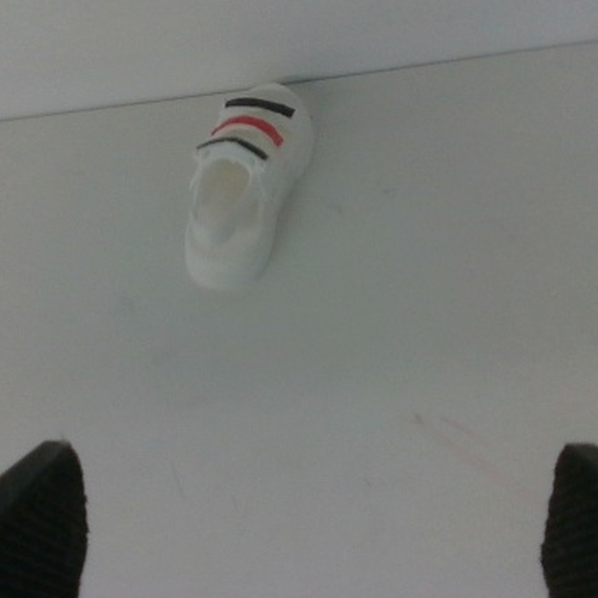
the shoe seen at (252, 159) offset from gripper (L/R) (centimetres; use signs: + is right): -1.8
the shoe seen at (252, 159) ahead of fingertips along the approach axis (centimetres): 30.2
